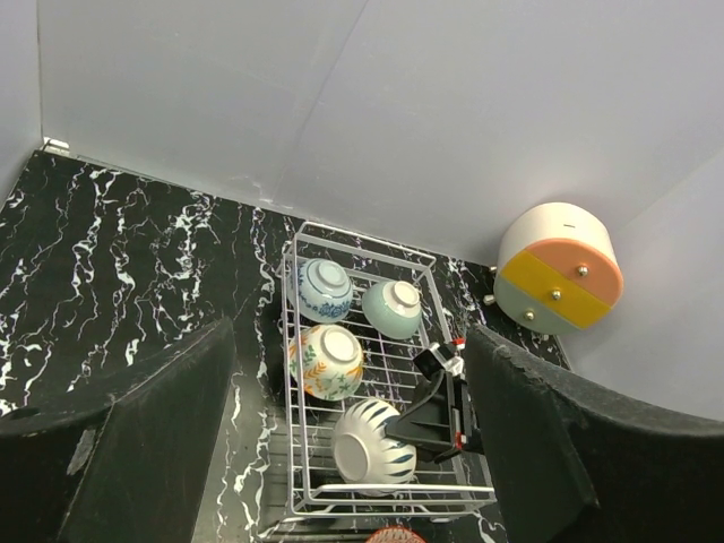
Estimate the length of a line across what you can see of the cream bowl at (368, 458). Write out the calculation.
Physical size ~ 9.3 cm
Edges: (373, 398), (373, 483)
Size in pixels = 483 - 398 = 85 px
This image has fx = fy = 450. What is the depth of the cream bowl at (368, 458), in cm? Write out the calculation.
Distance from the camera = focal length * physical size / size in pixels = 450 * 9.3 / 85 = 49.2 cm
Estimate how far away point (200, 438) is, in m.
0.117
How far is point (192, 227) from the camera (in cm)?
76.3
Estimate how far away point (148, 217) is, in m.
0.732
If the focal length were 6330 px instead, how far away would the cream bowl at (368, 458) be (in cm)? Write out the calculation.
Distance from the camera = focal length * physical size / size in pixels = 6330 * 9.3 / 85 = 692.6 cm
